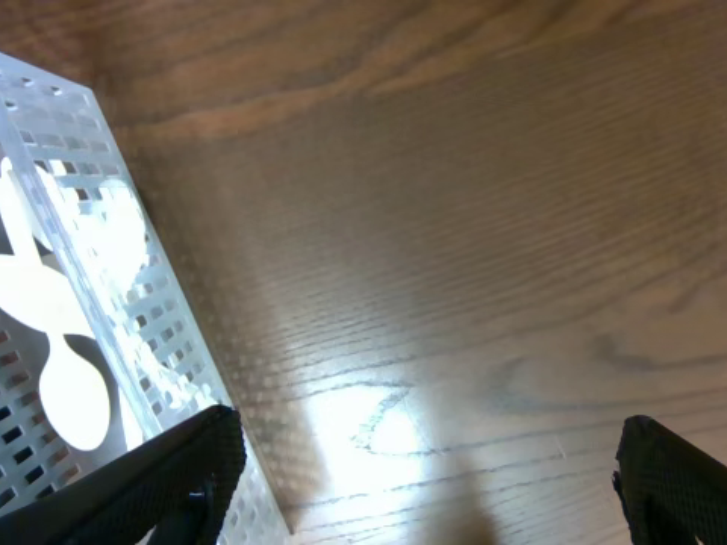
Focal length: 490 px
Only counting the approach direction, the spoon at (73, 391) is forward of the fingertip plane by 0.17 m.
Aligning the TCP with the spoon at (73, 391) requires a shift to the left.
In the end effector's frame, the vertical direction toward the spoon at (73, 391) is down.
